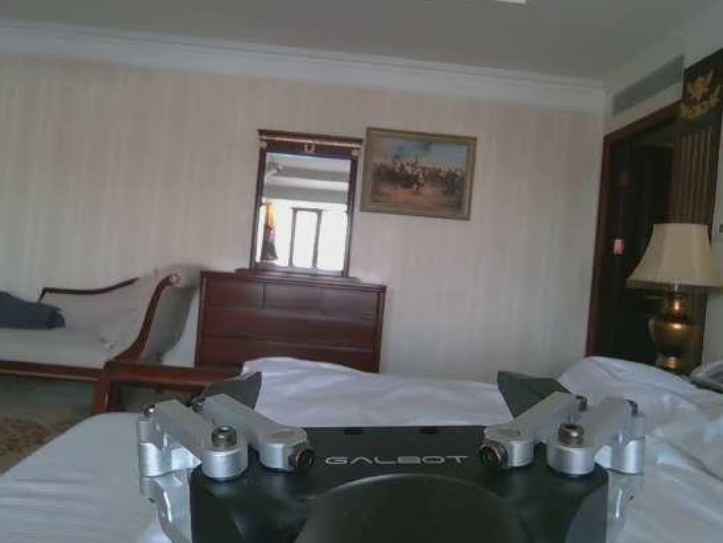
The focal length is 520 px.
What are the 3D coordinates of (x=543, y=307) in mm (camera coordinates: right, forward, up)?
(1324, 3807, -264)

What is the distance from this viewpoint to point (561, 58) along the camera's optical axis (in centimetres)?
349.9

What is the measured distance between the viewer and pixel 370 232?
373.1cm

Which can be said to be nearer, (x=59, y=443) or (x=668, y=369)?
(x=59, y=443)

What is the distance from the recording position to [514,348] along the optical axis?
379.8 centimetres

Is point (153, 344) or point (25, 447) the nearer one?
point (25, 447)

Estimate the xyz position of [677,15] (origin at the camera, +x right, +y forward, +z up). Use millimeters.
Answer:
(1752, 2863, 1422)

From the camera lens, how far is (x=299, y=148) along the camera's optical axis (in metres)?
3.648

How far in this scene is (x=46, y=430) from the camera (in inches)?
101.73

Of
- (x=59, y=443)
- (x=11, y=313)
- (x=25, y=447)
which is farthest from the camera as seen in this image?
(x=11, y=313)

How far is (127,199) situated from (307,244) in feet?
4.290

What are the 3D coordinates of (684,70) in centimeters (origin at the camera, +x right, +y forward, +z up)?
(182.1, 292.2, 113.5)

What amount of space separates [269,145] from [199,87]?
654 mm

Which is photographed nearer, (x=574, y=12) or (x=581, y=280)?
(x=574, y=12)

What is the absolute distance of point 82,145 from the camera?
3582 mm

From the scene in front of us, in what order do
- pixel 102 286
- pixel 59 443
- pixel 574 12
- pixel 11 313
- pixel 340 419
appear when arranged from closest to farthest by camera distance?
1. pixel 340 419
2. pixel 59 443
3. pixel 574 12
4. pixel 11 313
5. pixel 102 286

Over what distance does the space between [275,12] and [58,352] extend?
7.728 feet

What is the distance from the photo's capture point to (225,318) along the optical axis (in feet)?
10.565

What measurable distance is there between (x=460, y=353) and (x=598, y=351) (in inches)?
37.98

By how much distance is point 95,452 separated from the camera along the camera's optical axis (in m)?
1.309

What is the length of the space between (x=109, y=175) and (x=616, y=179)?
11.755ft

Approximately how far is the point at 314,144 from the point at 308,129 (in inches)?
5.55

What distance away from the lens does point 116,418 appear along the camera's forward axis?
159.8 centimetres
